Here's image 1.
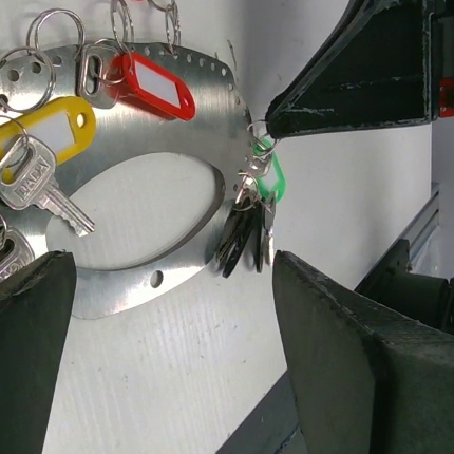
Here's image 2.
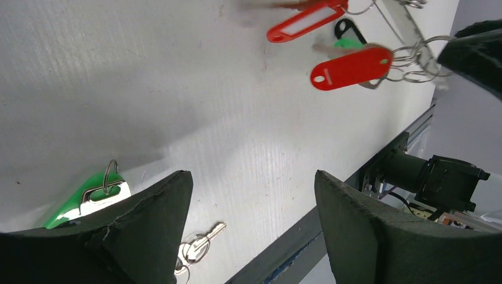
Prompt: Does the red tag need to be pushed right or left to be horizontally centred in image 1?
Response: Right.

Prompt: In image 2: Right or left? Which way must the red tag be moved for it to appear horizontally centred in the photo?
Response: Left.

